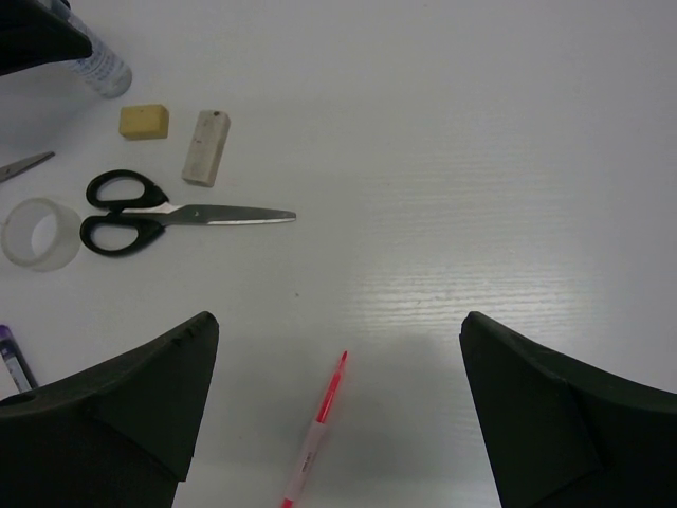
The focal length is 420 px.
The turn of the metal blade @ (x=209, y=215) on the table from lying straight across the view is 2 degrees.
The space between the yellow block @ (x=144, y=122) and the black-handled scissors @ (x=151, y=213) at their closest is 2.7 cm.
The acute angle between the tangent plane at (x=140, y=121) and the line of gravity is 87 degrees.
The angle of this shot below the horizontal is 76 degrees.
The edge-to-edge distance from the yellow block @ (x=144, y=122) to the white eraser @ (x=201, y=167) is 2.7 cm.
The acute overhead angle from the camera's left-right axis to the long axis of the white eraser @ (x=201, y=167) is 77 degrees.
